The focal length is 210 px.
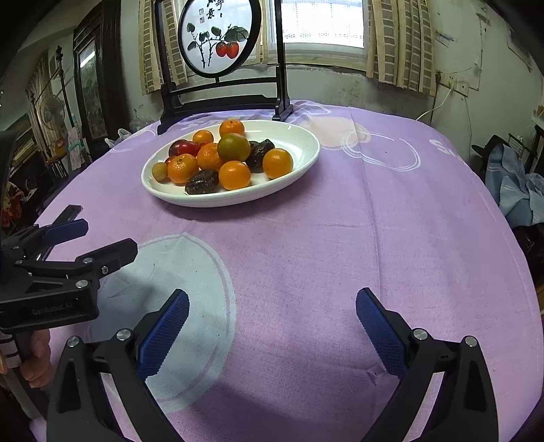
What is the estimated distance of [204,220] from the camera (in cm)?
21.5

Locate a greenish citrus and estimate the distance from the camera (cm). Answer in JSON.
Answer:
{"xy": [233, 147], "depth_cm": 22.5}

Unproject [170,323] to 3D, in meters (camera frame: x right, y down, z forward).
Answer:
(-0.049, 0.044, 0.085)

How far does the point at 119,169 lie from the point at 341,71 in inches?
40.22

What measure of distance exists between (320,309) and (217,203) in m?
0.134

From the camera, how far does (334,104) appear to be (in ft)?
3.000

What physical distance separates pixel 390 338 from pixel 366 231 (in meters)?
0.137

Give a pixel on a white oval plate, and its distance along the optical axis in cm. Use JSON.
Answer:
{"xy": [231, 202], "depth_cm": 20.1}

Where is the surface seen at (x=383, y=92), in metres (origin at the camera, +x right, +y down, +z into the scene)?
(0.551, -0.692, 0.770)

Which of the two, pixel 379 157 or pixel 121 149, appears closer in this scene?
pixel 379 157

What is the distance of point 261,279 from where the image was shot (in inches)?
6.46

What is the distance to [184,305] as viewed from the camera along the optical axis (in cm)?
10.5

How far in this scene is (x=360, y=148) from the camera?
12.20 inches

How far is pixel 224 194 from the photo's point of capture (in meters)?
0.185

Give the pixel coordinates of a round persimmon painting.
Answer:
(221,37)

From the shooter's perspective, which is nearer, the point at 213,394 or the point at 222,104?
the point at 213,394

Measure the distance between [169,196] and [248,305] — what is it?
5.18 inches

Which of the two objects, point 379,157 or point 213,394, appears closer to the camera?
point 213,394

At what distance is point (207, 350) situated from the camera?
124mm

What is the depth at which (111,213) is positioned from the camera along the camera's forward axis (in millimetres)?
239
